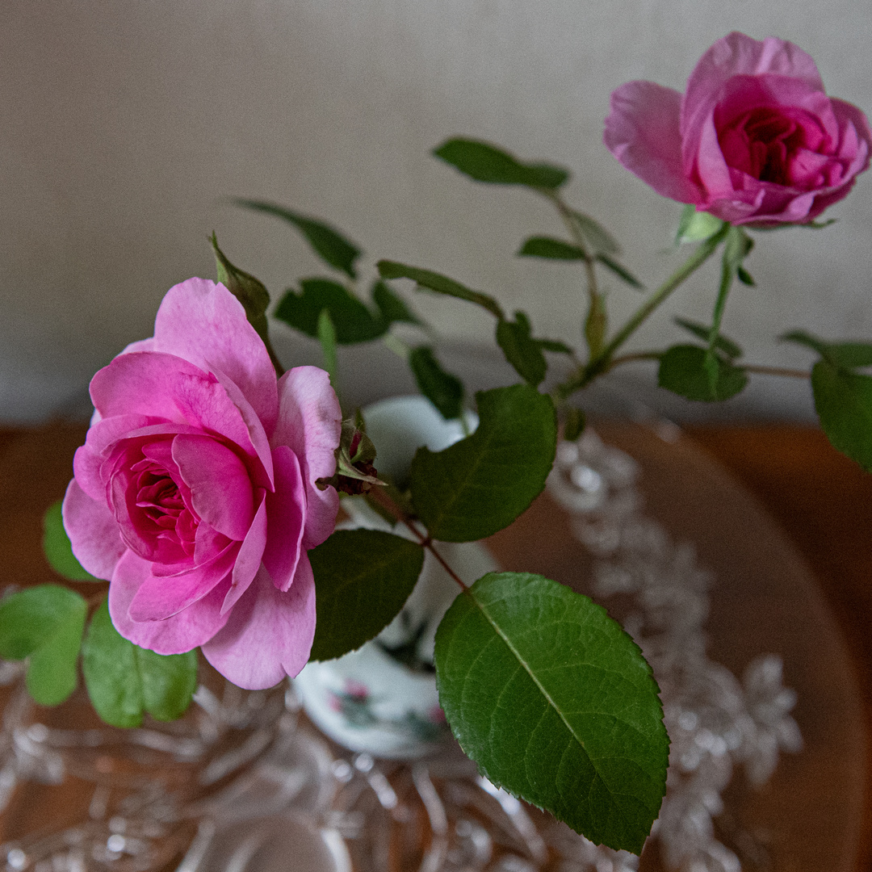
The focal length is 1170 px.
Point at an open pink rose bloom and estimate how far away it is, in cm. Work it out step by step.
Location: (207, 491)
Opposite edges: (193, 278), (235, 683)
Span in the image = √((235 - 193)² + (683 - 278)²) = 407 px
True span ≈ 8.4 cm
Distance = focal length × true span / span in the image = 1170 × 8.4 / 407 = 24.1 cm
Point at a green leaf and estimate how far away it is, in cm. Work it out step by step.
Location: (554, 706)
Opposite edges: (470, 588), (647, 834)
Span in the image = √((647 - 470)² + (834 - 588)²) = 303 px
True span ≈ 6.6 cm
Distance = focal length × true span / span in the image = 1170 × 6.6 / 303 = 25.5 cm
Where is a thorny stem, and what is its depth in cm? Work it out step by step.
Location: (640, 316)
Opposite edges: (559, 399), (729, 226)
Span in the image = √((729 - 559)² + (399 - 226)²) = 243 px
True span ≈ 6.9 cm
Distance = focal length × true span / span in the image = 1170 × 6.9 / 243 = 33.2 cm
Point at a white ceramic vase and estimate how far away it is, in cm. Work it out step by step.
Location: (404, 647)
Opposite edges: (376, 755), (425, 400)
Span in the image = √((425 - 376)² + (755 - 400)²) = 358 px
True span ≈ 10.9 cm
Distance = focal length × true span / span in the image = 1170 × 10.9 / 358 = 35.6 cm
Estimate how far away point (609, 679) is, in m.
0.25
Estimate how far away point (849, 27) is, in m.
0.43
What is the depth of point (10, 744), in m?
0.43
